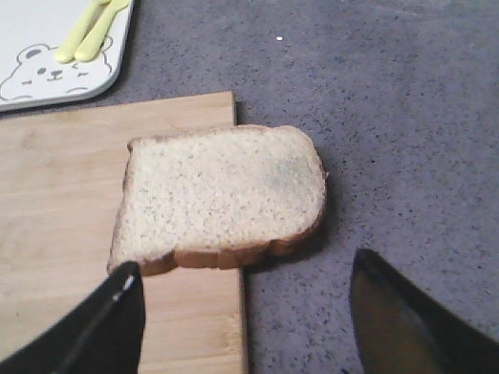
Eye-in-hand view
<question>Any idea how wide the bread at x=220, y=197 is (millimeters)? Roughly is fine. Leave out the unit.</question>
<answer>135</answer>
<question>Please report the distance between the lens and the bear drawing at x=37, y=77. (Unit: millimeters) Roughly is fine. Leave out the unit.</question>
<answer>480</answer>
